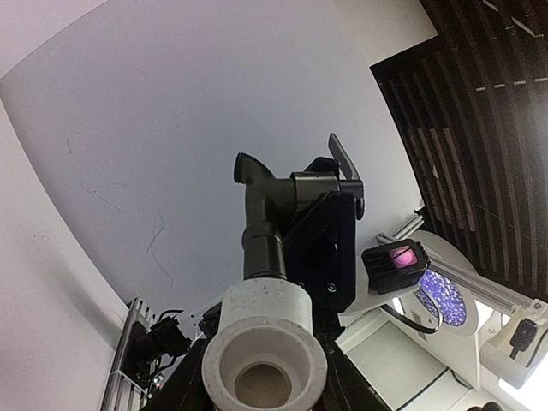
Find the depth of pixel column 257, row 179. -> about 16.4 centimeters
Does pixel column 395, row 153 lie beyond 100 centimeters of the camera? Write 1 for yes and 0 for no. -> 0
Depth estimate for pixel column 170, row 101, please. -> about 67.8 centimeters
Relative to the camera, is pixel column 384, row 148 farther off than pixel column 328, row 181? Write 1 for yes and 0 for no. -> 1
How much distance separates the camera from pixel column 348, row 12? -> about 125.3 centimeters
